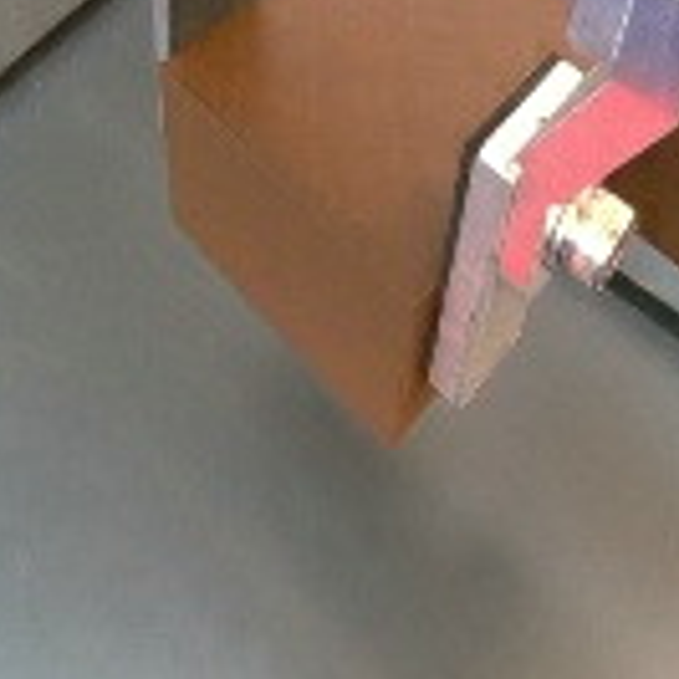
For the spot at pixel x=492, y=564 and the spot at pixel x=656, y=201, which is farther from the camera?
Answer:
the spot at pixel x=492, y=564
For this image, determine the depth of the spot at pixel x=268, y=528.
Answer:
approx. 23.8 cm
What's the spatial distance between the spot at pixel x=492, y=564 and the spot at pixel x=74, y=640?
Answer:
approx. 12.2 cm
how far apart the spot at pixel x=472, y=579 and the spot at pixel x=268, y=528
Answer:
approx. 6.1 cm
What depth does the camera see the spot at pixel x=462, y=538 at?
Answer:
approx. 24.0 cm
What's the 3D distance the spot at pixel x=191, y=625 to the spot at pixel x=462, y=538?
Answer:
approx. 8.2 cm
